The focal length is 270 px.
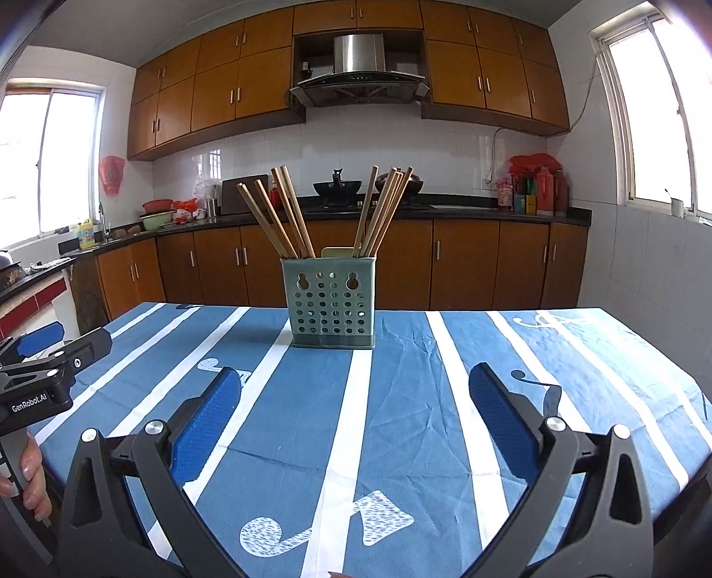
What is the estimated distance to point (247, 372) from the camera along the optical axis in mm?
352

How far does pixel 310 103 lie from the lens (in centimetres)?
169.4

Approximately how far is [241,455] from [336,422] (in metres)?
0.108

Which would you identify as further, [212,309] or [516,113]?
[516,113]

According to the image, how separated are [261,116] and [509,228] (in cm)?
177.5

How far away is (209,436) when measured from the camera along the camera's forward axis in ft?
0.261

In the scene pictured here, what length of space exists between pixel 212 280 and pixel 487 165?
2186 millimetres

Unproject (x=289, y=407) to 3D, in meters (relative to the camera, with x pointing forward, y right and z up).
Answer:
(0.290, -0.077, -0.137)

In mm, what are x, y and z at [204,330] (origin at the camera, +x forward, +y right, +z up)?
(469, -292, -79)

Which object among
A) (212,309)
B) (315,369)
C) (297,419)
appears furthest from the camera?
(212,309)

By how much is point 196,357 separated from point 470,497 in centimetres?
41.9

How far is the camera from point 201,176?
2016 millimetres

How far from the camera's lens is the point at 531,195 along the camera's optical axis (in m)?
1.634

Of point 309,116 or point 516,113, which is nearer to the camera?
point 516,113

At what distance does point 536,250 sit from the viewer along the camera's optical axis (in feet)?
4.724

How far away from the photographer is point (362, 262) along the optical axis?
365 millimetres

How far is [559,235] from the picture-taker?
54.56 inches
